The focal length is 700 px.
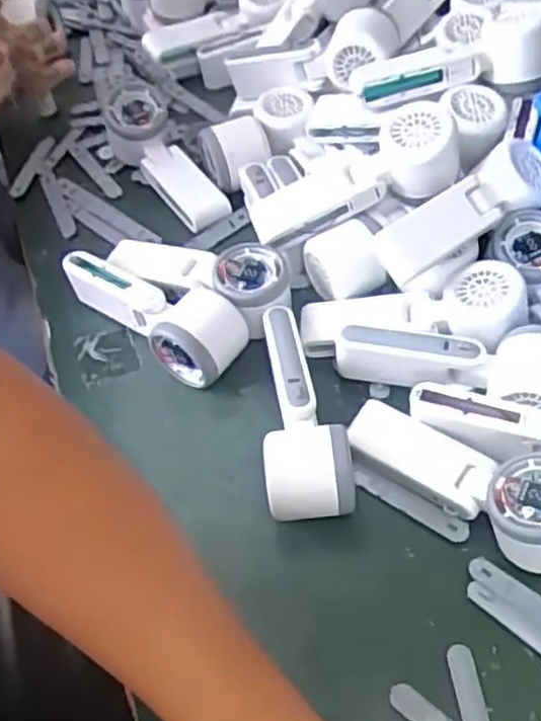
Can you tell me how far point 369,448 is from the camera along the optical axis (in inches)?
18.65

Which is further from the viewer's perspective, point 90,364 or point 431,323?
point 90,364

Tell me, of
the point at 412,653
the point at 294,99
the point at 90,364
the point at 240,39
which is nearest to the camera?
the point at 412,653

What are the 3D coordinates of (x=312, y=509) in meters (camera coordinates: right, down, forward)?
(0.027, 0.096, 0.443)

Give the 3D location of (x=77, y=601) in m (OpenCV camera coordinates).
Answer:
(-0.092, 0.115, 0.329)

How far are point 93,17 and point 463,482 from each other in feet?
2.44

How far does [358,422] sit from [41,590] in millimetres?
236

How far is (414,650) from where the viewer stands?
1.320 feet

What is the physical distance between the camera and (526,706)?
378 mm

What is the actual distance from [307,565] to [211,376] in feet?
0.51

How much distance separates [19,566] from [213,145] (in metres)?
0.43

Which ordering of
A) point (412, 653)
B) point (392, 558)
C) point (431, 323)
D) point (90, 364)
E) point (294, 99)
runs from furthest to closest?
1. point (294, 99)
2. point (90, 364)
3. point (431, 323)
4. point (392, 558)
5. point (412, 653)

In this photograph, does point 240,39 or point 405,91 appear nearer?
point 405,91

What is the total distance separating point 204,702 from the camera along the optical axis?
312 mm

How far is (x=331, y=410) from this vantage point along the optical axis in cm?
51.7

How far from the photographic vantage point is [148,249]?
599mm

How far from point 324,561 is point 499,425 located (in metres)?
0.14

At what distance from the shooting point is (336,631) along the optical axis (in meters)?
0.42

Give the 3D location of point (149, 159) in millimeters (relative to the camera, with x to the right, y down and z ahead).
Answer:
(-113, -188, 684)

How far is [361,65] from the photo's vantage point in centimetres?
62.8

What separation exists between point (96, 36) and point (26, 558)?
28.62 inches

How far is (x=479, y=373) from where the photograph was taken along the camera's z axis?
1.577 ft

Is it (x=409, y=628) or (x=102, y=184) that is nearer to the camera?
(x=409, y=628)
